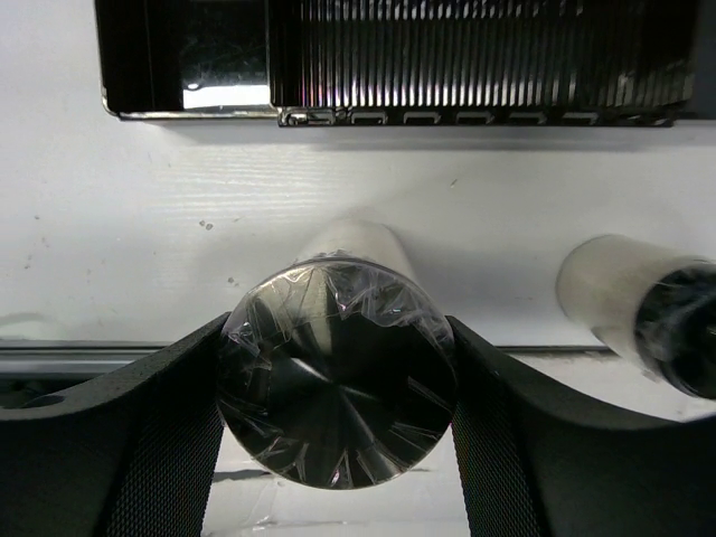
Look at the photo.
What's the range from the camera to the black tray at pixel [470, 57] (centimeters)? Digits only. 26
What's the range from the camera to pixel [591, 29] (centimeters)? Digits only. 25
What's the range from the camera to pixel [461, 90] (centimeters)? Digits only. 26
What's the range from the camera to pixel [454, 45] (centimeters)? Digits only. 26
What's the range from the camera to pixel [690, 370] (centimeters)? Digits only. 18
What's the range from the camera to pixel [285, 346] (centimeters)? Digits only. 11
